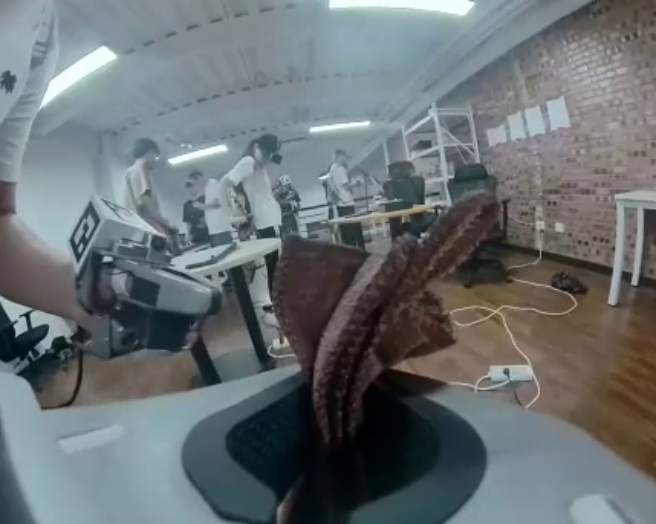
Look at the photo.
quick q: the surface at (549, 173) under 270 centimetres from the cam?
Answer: Yep.
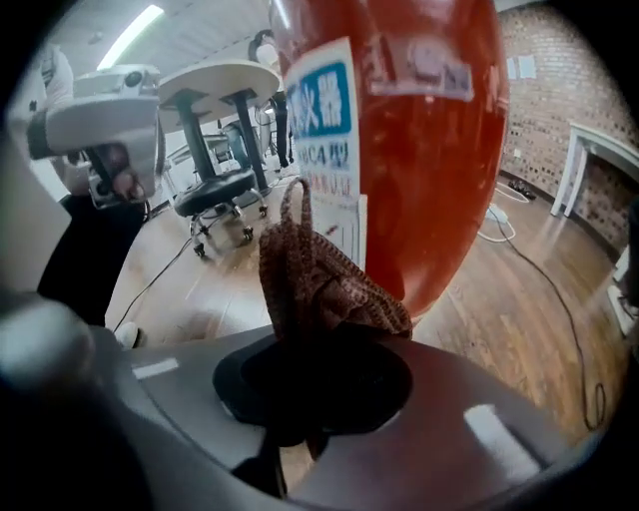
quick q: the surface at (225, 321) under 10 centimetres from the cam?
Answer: Nope.
